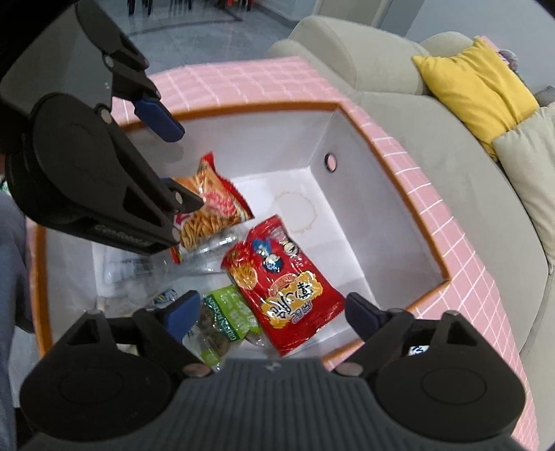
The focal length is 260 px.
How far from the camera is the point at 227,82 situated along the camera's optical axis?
393 mm

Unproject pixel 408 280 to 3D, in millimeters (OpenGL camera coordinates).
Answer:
(126, -44, -220)

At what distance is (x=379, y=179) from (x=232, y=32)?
179.8 centimetres

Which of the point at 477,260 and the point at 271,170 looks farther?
the point at 477,260

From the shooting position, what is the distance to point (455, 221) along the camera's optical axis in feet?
1.26

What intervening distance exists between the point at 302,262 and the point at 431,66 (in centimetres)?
80.7

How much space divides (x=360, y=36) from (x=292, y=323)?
75.6 cm

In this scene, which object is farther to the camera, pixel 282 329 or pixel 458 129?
pixel 458 129

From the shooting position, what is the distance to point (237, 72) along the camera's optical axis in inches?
16.53

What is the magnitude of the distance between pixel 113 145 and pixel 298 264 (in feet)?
0.65

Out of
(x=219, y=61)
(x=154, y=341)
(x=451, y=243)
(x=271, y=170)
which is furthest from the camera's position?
(x=219, y=61)

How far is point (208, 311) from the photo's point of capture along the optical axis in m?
0.20

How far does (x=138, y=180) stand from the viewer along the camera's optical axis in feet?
0.32

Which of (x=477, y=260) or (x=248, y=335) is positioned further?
(x=477, y=260)

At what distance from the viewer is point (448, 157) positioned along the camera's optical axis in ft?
1.53

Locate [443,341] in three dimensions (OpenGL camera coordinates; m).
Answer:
(0.052, -0.033, -0.063)

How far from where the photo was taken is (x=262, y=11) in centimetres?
170.0

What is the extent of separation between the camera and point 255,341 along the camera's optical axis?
21.7 centimetres

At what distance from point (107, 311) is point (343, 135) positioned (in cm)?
29.8

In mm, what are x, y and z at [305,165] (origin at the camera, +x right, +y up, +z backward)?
(40, 90, -331)

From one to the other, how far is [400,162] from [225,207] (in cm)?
33.3

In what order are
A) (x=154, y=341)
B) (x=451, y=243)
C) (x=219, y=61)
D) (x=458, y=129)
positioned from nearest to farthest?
1. (x=154, y=341)
2. (x=451, y=243)
3. (x=458, y=129)
4. (x=219, y=61)

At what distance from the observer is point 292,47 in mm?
584
